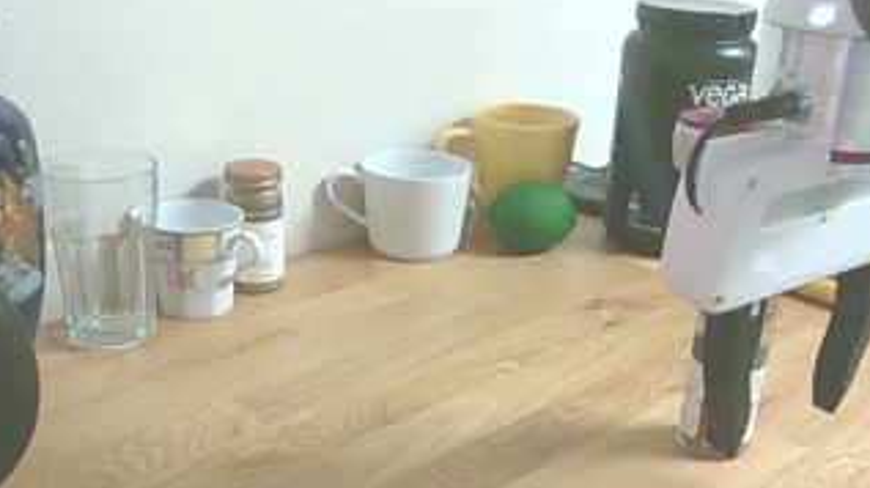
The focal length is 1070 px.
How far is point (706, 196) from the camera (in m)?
0.494
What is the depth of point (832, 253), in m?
0.550
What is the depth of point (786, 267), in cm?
53.2
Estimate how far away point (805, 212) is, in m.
0.524
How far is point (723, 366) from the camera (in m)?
0.567
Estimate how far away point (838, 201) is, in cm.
53.6
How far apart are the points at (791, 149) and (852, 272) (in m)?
0.130
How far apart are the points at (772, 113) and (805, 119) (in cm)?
1.7
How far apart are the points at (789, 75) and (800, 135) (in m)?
0.029
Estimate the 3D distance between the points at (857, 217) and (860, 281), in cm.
5.7
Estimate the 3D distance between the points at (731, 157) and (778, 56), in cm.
6.1
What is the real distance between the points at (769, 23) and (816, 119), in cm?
5.2
